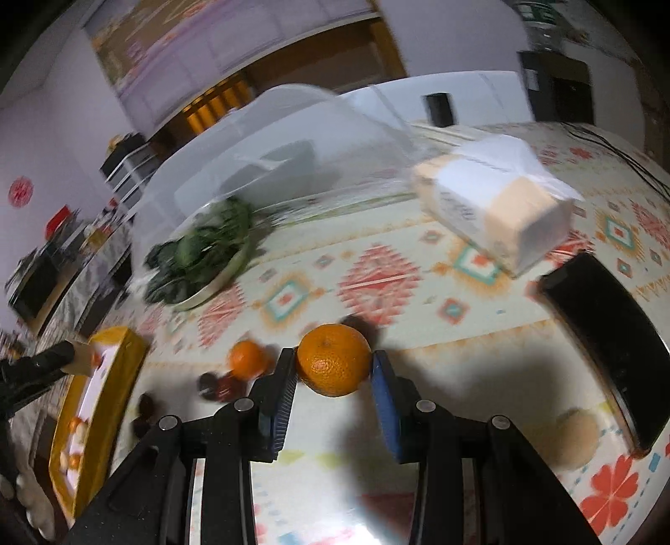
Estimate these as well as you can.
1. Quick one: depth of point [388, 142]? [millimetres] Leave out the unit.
264
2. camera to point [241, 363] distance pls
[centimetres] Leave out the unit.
17.4
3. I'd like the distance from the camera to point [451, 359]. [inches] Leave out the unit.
5.9
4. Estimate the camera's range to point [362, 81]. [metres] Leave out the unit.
0.989
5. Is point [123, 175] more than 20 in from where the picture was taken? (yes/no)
Yes
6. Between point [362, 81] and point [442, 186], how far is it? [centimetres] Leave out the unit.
125.2
